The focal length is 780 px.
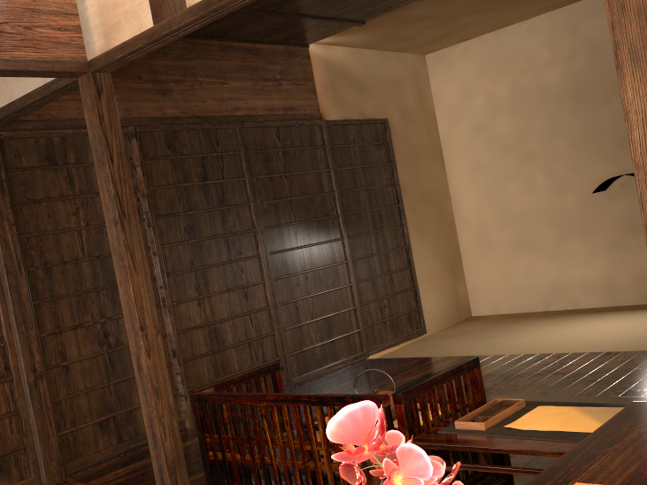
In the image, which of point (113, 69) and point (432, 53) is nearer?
point (113, 69)

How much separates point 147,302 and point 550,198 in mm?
4686

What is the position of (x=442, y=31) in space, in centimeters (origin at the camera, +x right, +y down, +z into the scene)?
(105, -186, 699)

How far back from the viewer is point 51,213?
15.1 ft

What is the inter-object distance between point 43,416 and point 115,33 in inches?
85.5

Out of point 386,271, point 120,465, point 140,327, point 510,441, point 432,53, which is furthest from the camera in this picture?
point 432,53

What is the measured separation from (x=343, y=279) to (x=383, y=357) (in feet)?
2.59

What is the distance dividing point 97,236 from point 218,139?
123 centimetres

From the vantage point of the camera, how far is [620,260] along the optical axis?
6865 millimetres

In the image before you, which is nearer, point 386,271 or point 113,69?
point 113,69

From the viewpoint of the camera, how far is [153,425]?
3531 mm

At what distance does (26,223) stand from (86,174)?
51 cm

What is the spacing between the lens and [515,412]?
9.39 ft

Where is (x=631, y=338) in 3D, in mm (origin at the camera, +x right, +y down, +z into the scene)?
(2177, 680, 5613)

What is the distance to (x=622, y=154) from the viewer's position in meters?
6.73

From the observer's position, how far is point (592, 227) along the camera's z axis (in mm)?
6985

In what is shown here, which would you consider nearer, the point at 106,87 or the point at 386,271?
the point at 106,87

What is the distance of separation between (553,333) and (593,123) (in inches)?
74.7

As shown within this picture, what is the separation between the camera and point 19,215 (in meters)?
4.44

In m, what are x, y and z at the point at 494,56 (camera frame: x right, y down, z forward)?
(1.58, -1.73, 7.37)

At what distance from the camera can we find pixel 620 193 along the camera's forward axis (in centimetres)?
678

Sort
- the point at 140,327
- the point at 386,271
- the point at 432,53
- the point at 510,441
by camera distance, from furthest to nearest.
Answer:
the point at 432,53 → the point at 386,271 → the point at 140,327 → the point at 510,441

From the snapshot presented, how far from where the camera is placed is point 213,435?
3.47 meters
